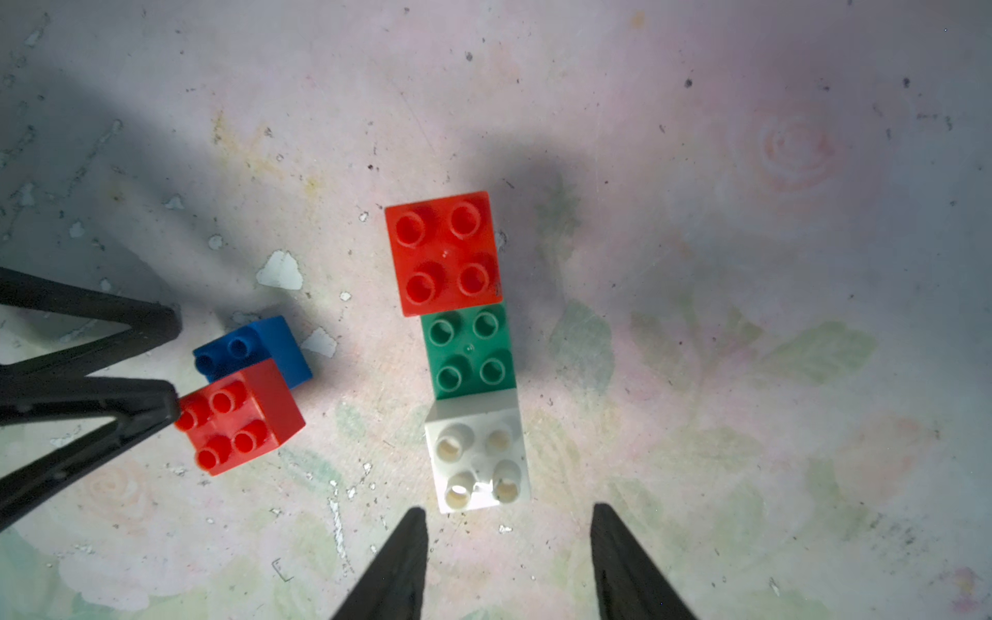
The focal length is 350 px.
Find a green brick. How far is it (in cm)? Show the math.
Location: (466, 337)
Opposite edges: (428, 358), (510, 344)
Size in pixels = sqrt((510 - 428)^2 + (358 - 344)^2) = 83 px
Physical size: about 3.0 cm
Depth = focal length * physical size / size in pixels = 350 * 3.0 / 83 = 12.7 cm
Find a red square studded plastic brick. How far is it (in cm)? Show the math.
Location: (442, 239)
Opposite edges: (394, 263), (495, 246)
Size in pixels = sqrt((495 - 394)^2 + (263 - 246)^2) = 102 px
Physical size: about 3.1 cm
Depth = focal length * physical size / size in pixels = 350 * 3.1 / 102 = 10.6 cm
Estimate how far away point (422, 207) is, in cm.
10.4
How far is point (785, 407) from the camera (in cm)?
17.4
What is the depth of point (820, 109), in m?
0.16
